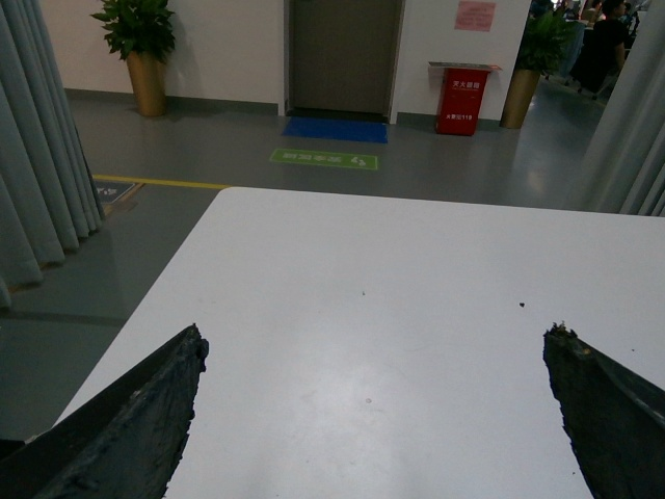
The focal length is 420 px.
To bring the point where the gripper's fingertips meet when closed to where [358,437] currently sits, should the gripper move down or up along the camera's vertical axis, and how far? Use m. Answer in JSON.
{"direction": "down", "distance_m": 0.119}

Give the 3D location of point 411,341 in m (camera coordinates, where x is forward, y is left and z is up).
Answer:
(0.422, -0.081, -0.087)

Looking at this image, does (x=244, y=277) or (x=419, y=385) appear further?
(x=244, y=277)

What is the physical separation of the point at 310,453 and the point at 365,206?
46.8 centimetres

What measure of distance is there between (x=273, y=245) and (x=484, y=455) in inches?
14.70

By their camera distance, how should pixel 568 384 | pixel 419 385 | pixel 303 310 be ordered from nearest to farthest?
1. pixel 568 384
2. pixel 419 385
3. pixel 303 310

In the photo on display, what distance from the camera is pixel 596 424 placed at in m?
0.082

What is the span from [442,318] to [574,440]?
0.374 metres

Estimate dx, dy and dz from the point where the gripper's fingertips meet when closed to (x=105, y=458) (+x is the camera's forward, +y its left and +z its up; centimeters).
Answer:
(-3.8, 4.4, -1.0)

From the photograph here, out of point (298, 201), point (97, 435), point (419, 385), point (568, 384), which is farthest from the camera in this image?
point (298, 201)

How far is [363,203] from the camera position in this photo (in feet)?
2.348

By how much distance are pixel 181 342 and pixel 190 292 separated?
1.351 ft

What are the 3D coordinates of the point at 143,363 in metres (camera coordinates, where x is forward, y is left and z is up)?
(0.083, 0.038, -0.022)

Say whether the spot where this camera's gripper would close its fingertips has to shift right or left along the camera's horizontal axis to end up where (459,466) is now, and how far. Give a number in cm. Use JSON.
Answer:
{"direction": "right", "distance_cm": 8.5}

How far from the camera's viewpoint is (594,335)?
45.1 centimetres

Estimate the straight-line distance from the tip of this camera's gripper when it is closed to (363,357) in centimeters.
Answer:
30.8

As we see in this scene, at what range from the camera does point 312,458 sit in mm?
302

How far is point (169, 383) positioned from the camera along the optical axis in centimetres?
8.1

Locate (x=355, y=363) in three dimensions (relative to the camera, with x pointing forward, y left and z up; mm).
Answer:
(392, -22, -102)

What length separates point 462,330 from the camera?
442 millimetres

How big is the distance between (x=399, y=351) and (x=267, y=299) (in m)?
0.161

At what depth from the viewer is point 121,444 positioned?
0.067 metres

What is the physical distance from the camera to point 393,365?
0.391 m

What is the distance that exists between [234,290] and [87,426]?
1.400 feet

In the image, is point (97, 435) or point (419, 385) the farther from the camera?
point (419, 385)

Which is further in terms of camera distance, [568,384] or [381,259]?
[381,259]

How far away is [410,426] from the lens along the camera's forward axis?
0.331 meters
